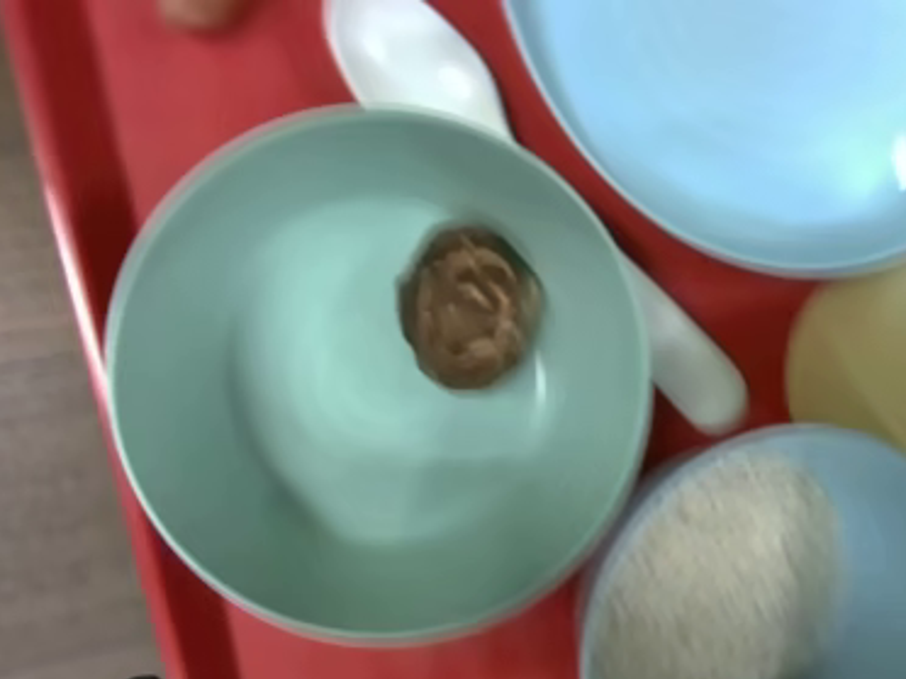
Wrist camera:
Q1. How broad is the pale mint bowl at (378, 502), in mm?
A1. 120 mm.

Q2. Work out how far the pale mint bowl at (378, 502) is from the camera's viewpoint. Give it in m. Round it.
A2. 0.22 m.

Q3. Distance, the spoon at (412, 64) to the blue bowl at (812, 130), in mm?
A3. 121 mm.

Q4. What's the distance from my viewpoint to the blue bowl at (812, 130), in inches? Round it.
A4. 9 in.

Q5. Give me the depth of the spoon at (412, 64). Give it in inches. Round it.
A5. 8 in.

